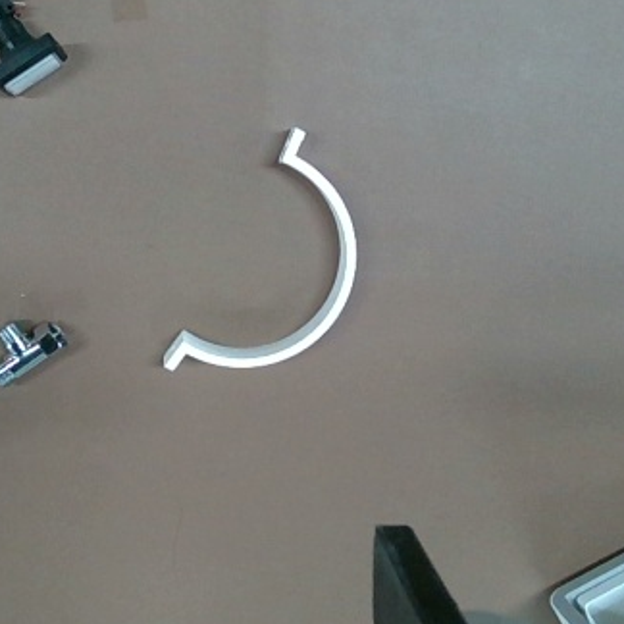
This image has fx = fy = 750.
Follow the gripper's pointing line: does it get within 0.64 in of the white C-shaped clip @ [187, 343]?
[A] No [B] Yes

A

